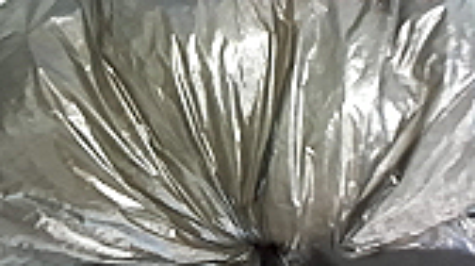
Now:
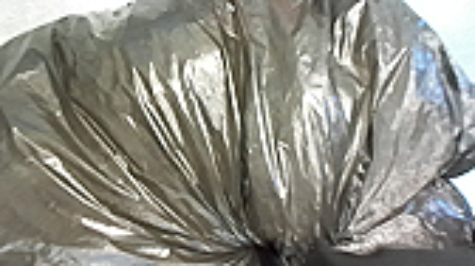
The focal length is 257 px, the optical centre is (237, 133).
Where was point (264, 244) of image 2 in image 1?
moved
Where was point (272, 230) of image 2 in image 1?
moved
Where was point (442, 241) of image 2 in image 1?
out of view
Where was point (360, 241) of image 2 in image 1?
out of view
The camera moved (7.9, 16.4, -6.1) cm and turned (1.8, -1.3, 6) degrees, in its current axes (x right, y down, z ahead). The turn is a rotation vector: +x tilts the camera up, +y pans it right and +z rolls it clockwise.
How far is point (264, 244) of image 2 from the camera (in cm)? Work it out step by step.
Same point in image 1: it moved, so can't triangulate
Depth: about 12.5 cm
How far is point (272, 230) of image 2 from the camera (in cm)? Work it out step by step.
Same point in image 1: it moved, so can't triangulate
Depth: about 12.2 cm
